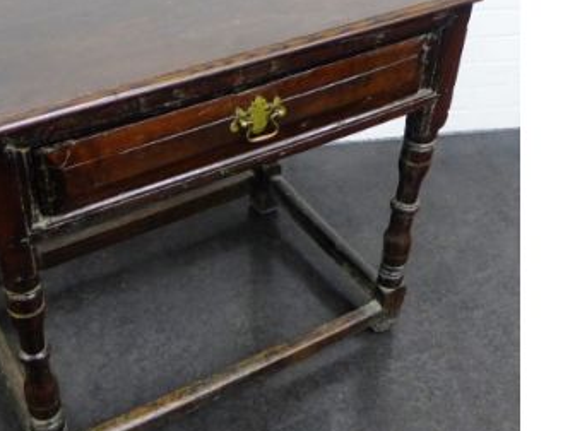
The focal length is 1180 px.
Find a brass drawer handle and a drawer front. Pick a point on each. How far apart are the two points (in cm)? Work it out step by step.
Brass drawer handle: at (259, 118), depth ≈ 167.3 cm
Drawer front: at (225, 125), depth ≈ 165.3 cm
Gap in the image plane ≈ 5.0 cm
Depth gap = 167.3 − 165.3 = 2.0 cm
Straight-line distance = √(gap in the image plane² + depth gap²) = √(5.0² + 2.0²) = 5.4 cm
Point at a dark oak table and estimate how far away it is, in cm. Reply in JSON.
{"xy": [165, 103], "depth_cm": 158.4}
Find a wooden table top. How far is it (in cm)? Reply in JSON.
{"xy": [149, 4], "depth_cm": 172.5}
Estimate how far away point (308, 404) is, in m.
2.08
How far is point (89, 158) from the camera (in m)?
1.58
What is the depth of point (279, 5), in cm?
171.0
